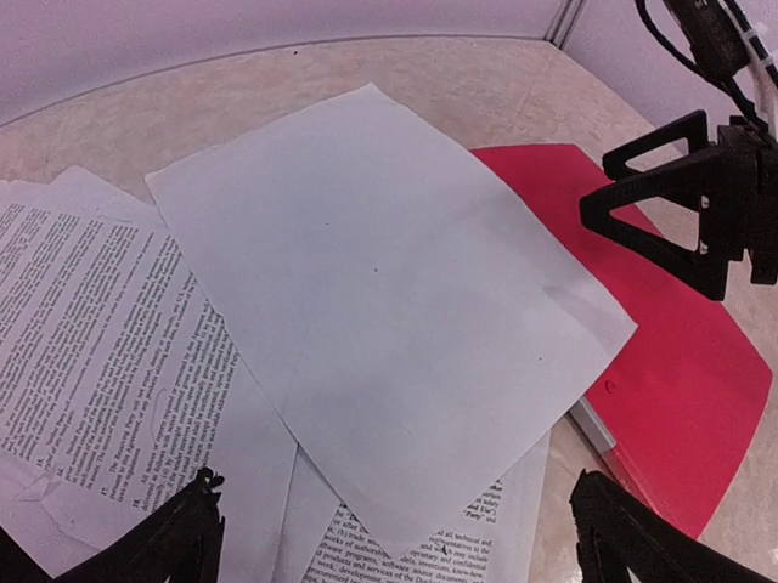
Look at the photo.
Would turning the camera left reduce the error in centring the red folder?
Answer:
no
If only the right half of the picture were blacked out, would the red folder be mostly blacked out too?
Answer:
yes
